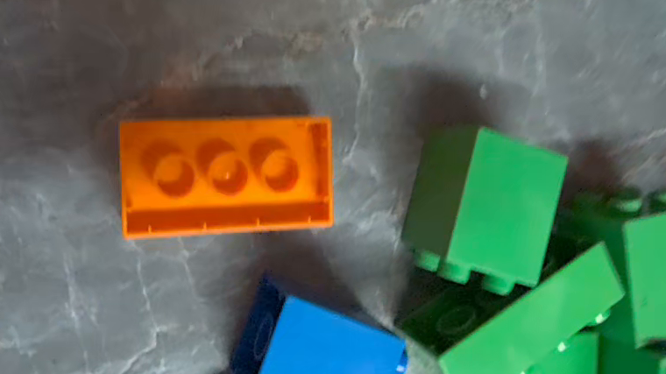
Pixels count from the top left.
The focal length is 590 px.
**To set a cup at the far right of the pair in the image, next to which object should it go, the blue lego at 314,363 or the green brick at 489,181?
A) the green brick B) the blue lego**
A

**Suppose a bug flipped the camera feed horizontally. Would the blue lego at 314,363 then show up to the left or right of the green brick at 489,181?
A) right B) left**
A

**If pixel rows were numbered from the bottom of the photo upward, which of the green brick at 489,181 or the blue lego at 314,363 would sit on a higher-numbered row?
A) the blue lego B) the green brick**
B

